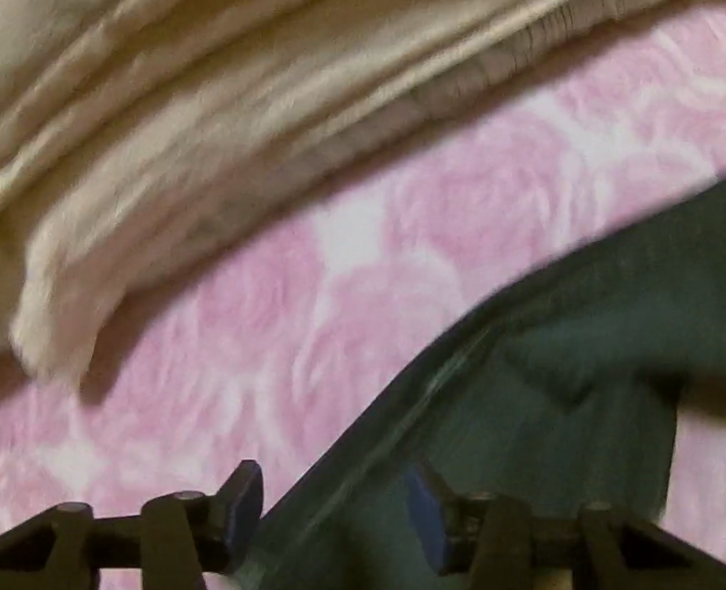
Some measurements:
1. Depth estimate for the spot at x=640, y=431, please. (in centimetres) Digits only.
23.1
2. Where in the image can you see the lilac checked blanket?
Not in frame
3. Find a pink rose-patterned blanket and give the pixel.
x=354, y=235
